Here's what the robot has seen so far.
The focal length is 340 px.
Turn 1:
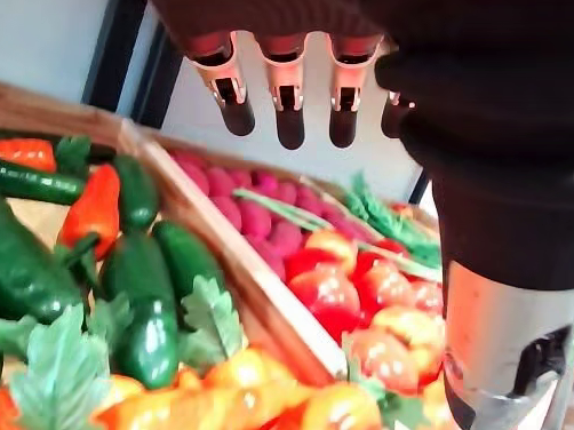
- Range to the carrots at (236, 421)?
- Approx. 0.164m
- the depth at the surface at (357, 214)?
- Approx. 0.609m
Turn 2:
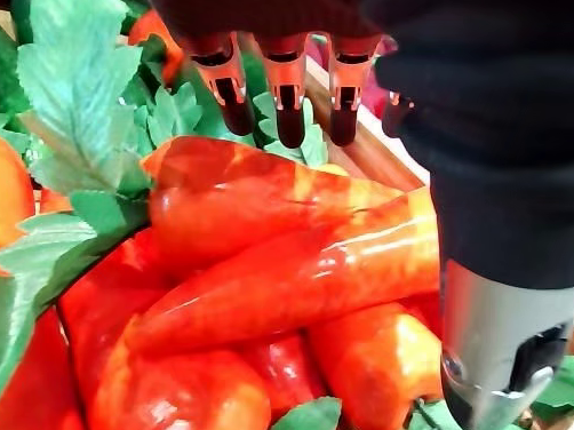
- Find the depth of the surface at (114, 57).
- Approx. 0.120m
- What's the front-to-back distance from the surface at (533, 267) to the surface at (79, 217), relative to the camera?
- Approx. 0.062m
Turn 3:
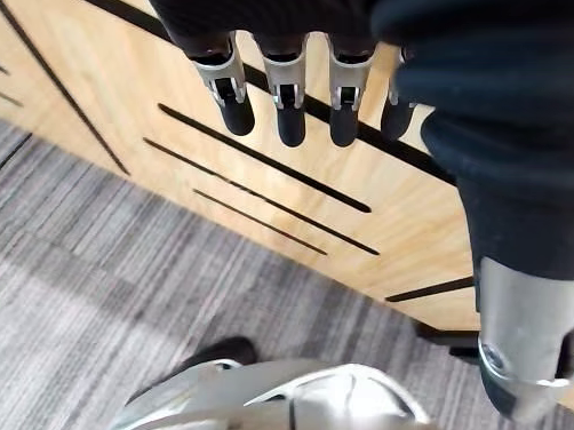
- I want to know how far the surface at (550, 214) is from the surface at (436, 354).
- Approx. 0.700m
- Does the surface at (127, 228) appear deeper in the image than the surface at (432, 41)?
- Yes
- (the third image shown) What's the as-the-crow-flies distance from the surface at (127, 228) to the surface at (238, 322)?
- Approx. 0.282m
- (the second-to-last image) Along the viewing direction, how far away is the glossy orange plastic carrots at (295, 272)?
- Approx. 0.112m
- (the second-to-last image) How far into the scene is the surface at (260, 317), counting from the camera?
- Approx. 0.110m
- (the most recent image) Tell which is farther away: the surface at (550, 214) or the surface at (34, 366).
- The surface at (34, 366)
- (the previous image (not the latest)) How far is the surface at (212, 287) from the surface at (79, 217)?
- Approx. 0.049m
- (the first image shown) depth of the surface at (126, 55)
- Approx. 0.665m
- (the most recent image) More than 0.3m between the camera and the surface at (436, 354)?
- Yes
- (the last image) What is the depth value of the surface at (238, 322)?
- Approx. 0.655m
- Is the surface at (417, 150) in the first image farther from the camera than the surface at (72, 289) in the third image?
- No
